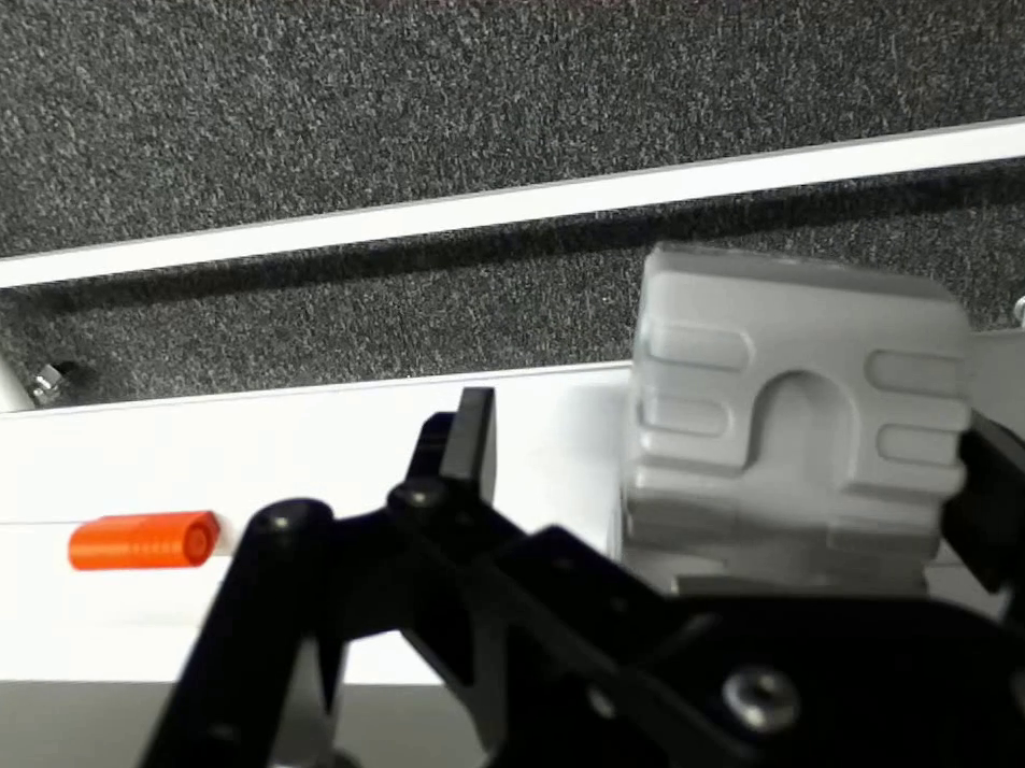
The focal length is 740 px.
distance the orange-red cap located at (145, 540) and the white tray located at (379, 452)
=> 79 millimeters.
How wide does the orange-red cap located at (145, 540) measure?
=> 17 millimeters.
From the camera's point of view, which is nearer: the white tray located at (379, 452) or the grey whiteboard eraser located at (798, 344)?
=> The grey whiteboard eraser.
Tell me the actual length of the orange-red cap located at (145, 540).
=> 46 millimeters.
